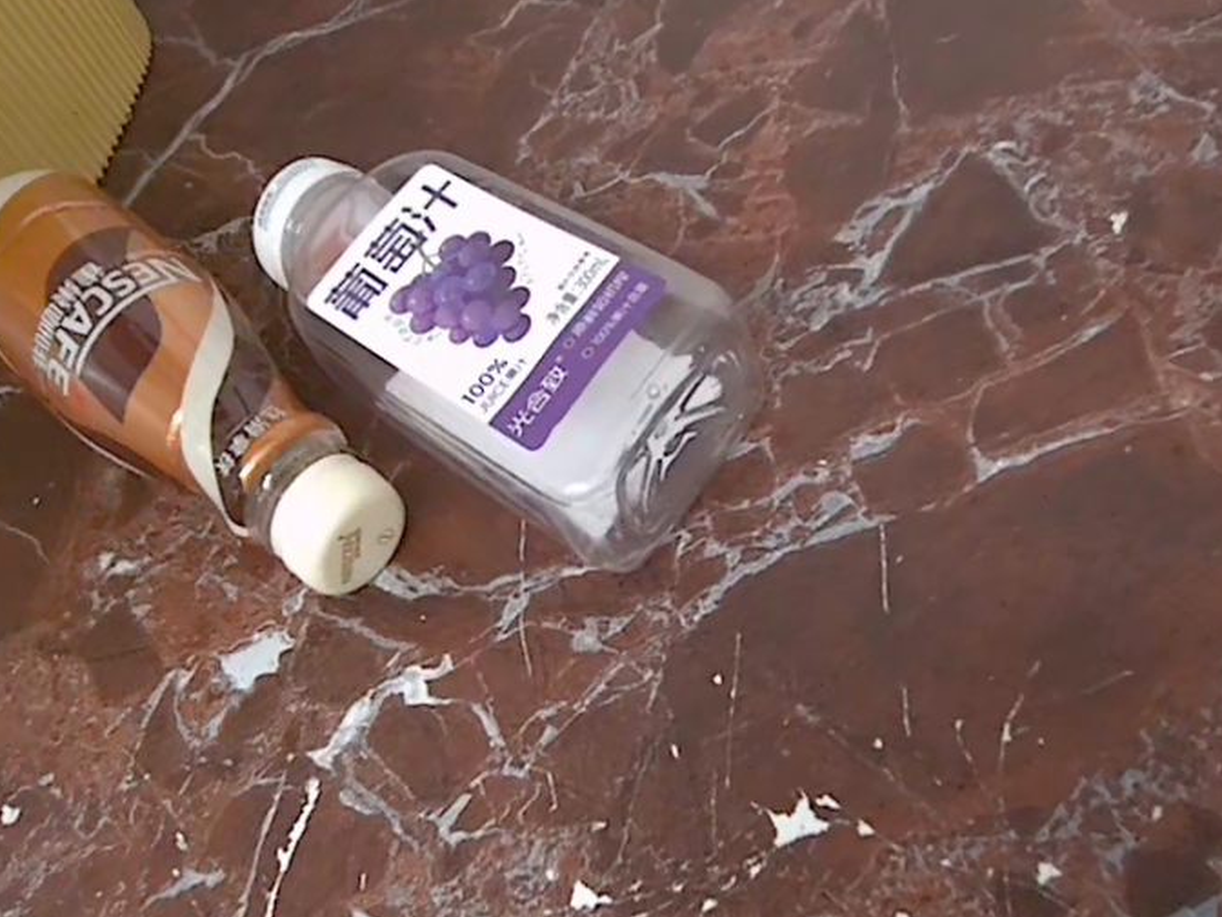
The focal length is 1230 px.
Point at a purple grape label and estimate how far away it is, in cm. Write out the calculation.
Pixel: (513, 352)
Opposite edges: (415, 385), (547, 215)
Size in pixels = √((547 − 415)² + (385 − 215)²) = 215 px
Real size ≈ 5.5 cm
Depth = focal length × real size / size in pixels = 1230 × 5.5 / 215 = 31.5 cm
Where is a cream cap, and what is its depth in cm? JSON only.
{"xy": [335, 526], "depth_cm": 30.6}
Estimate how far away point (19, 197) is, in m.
0.357
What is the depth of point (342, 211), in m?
0.344
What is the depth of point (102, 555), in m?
0.370
